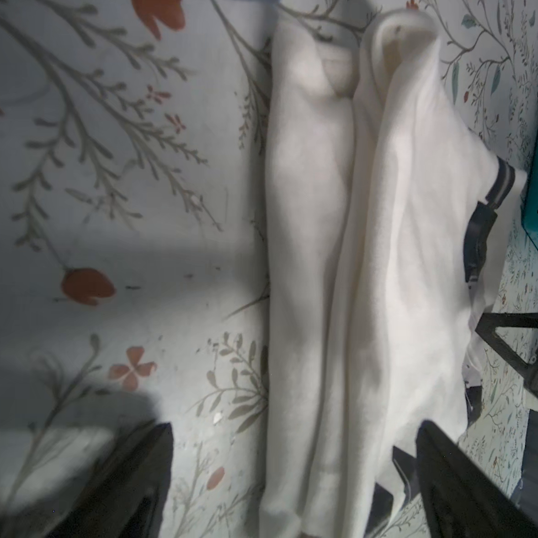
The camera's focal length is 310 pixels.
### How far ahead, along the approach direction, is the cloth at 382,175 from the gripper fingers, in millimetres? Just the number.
49

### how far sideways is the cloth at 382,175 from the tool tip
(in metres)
right 0.033

